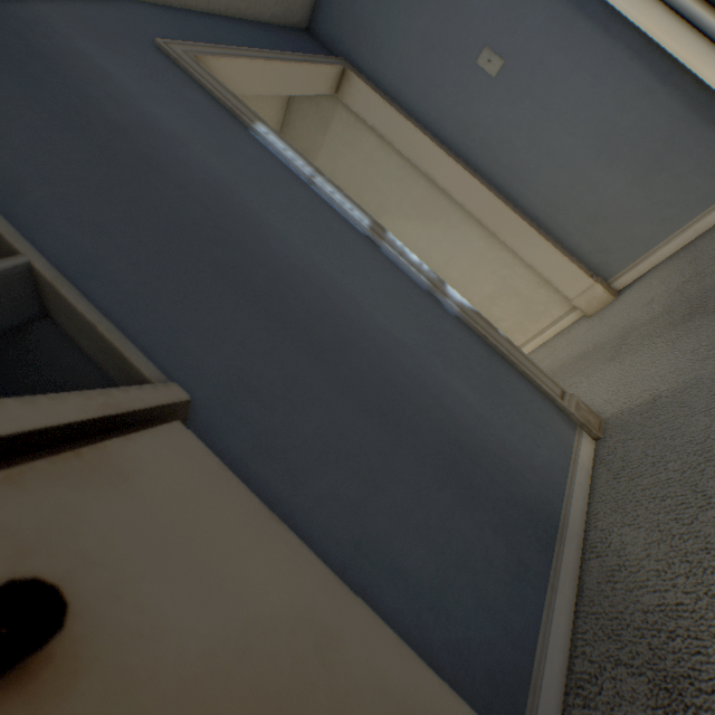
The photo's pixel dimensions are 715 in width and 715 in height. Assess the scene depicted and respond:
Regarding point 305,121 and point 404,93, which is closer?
point 404,93

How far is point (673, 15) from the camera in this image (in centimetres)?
135

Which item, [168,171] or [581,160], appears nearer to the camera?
[168,171]

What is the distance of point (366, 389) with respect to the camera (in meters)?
0.92

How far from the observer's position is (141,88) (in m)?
1.19

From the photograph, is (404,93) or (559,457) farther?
(404,93)

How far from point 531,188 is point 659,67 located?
0.66 metres

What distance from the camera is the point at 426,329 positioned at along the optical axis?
116 cm

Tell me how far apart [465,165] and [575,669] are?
2.29 metres

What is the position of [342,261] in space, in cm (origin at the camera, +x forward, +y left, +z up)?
(116, 5, 31)

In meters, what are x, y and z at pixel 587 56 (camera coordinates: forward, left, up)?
(1.68, -1.08, 1.41)

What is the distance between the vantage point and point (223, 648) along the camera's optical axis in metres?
0.30

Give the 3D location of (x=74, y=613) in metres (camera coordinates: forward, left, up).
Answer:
(0.24, 0.19, -0.17)

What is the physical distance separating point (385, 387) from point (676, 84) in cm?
195

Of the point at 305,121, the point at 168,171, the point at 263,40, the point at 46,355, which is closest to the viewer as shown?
the point at 46,355

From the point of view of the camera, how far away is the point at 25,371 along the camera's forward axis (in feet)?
2.02

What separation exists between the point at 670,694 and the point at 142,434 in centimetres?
92

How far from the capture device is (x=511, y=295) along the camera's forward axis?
8.00 ft

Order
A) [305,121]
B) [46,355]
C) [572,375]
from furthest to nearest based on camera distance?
1. [305,121]
2. [572,375]
3. [46,355]

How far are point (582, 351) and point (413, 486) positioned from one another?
4.94 ft

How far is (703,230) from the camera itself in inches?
69.6

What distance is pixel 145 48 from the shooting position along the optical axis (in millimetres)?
1332

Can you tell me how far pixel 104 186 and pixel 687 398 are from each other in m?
1.70
